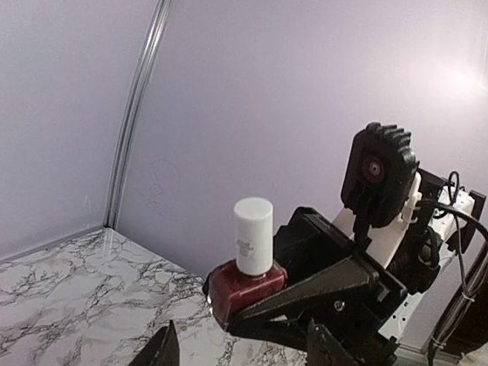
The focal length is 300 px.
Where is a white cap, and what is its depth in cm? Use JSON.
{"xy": [254, 211], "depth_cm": 11.4}
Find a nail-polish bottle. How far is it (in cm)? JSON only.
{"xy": [250, 277], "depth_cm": 12.9}
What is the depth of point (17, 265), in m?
0.509
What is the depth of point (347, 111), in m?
0.621
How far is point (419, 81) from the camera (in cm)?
55.3
